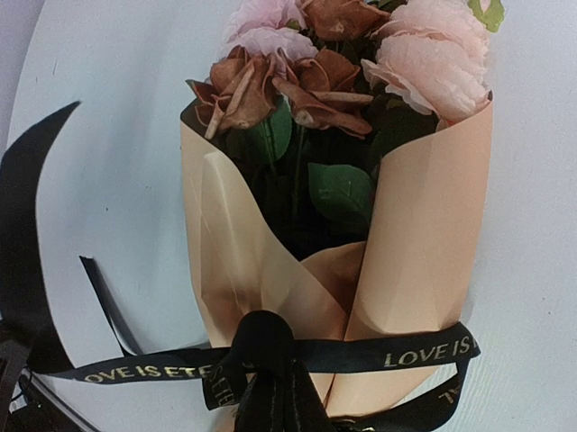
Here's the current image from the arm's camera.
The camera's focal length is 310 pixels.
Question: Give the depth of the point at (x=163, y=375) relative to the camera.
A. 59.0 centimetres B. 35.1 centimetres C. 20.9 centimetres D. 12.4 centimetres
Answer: D. 12.4 centimetres

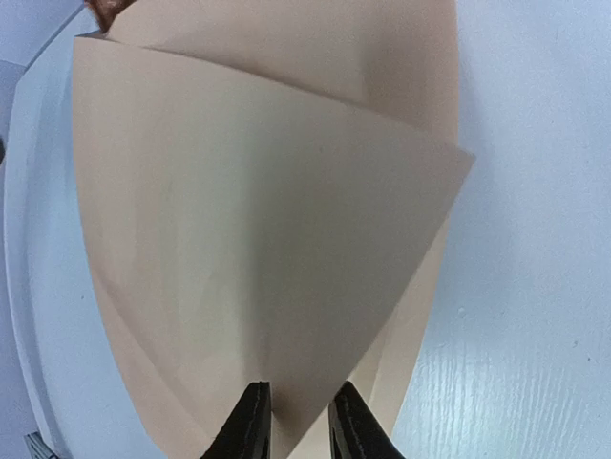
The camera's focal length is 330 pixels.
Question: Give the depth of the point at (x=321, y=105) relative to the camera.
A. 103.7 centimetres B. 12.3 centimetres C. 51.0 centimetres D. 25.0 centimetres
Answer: B. 12.3 centimetres

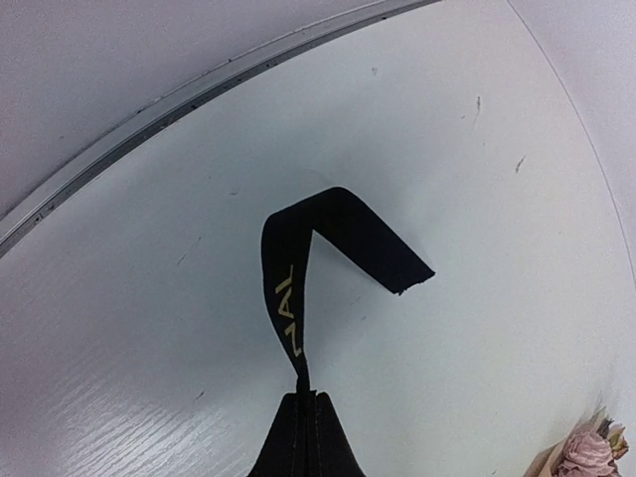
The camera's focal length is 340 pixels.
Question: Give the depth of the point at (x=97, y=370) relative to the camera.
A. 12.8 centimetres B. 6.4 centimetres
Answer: A. 12.8 centimetres

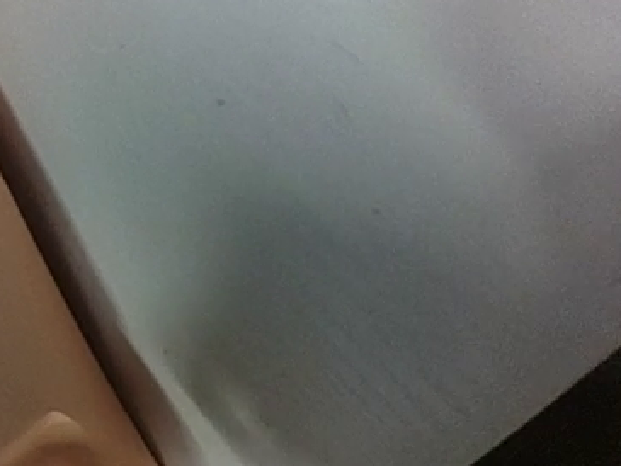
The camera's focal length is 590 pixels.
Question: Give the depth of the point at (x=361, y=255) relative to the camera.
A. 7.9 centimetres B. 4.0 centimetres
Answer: A. 7.9 centimetres

